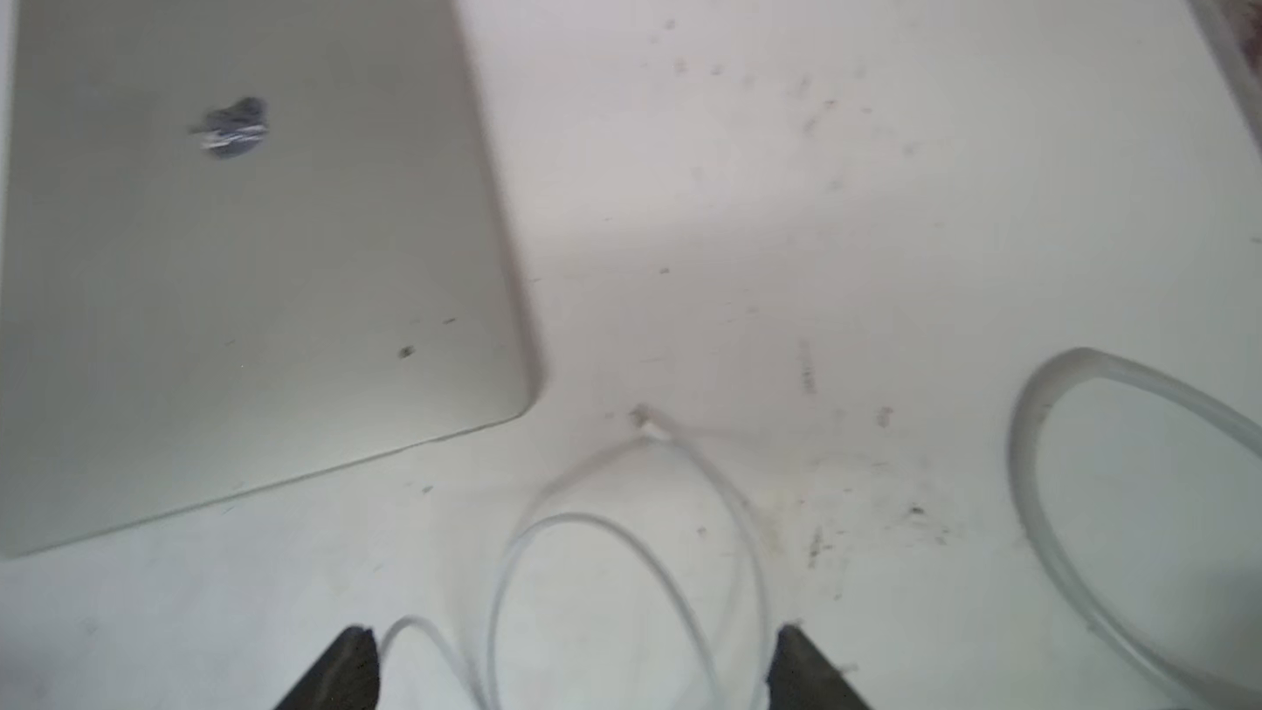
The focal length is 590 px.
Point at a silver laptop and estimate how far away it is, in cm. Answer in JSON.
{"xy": [258, 292], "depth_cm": 24.8}
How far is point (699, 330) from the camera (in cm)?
24.9
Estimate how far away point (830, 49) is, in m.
0.290
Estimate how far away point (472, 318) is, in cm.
24.0
